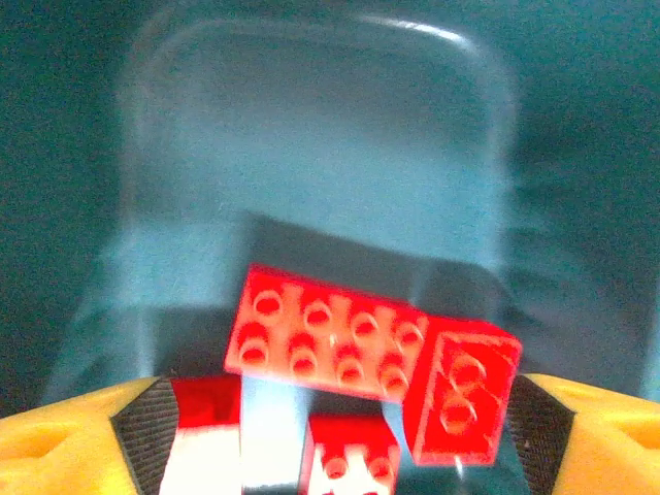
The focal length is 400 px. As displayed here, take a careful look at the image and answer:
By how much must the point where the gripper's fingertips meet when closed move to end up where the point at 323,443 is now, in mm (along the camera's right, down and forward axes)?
(-5, 34, 46)

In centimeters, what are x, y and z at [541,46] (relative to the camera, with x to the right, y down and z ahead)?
(6.4, -6.2, 12.3)

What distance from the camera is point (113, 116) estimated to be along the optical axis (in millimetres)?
115

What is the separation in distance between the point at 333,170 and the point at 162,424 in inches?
3.66

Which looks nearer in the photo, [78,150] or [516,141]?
[78,150]

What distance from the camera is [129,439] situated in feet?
0.246

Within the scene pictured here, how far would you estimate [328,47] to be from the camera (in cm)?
13.3

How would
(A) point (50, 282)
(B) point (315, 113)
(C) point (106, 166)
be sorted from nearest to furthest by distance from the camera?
(A) point (50, 282), (C) point (106, 166), (B) point (315, 113)

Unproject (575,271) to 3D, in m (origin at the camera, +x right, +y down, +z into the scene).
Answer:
(0.078, 0.008, 0.127)

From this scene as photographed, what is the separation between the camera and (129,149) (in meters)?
0.123

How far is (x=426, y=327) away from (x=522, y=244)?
0.159 ft

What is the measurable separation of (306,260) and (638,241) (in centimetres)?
10.0

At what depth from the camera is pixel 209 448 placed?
11.6 centimetres

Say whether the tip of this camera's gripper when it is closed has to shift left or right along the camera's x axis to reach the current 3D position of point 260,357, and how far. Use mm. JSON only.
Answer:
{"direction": "left", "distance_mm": 25}

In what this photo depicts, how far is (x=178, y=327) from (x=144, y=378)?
0.169 feet

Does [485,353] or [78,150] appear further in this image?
[485,353]

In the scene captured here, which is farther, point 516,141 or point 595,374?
point 516,141

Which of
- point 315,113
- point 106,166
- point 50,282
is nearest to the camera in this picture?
point 50,282

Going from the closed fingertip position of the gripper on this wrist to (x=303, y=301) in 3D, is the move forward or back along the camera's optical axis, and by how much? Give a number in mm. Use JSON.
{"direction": "forward", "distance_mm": 33}

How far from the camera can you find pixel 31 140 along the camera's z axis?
3.33 inches

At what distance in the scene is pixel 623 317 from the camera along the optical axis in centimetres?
11.3

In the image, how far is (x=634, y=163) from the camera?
11.0 centimetres

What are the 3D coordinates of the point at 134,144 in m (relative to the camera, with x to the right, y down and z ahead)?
(-0.062, -0.032, 0.124)

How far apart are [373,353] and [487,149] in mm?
86

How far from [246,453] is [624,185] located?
15.5cm

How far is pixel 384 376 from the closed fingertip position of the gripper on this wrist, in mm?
44

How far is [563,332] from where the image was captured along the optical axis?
0.132m
